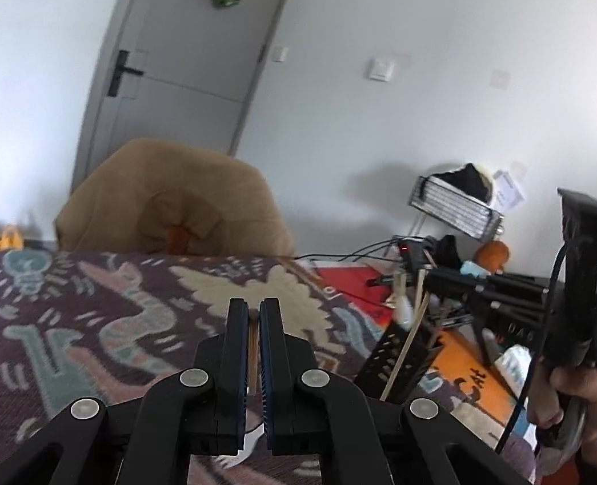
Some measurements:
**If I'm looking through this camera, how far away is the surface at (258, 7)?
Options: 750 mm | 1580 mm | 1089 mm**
1580 mm

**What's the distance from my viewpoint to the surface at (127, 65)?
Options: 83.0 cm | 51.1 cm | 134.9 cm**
134.9 cm

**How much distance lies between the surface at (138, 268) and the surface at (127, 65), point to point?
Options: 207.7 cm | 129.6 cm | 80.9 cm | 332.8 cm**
129.6 cm

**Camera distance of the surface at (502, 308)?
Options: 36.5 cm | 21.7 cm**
21.7 cm

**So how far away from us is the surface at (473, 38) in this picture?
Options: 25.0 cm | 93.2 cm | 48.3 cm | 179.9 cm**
93.2 cm

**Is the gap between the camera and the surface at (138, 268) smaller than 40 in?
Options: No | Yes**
Yes

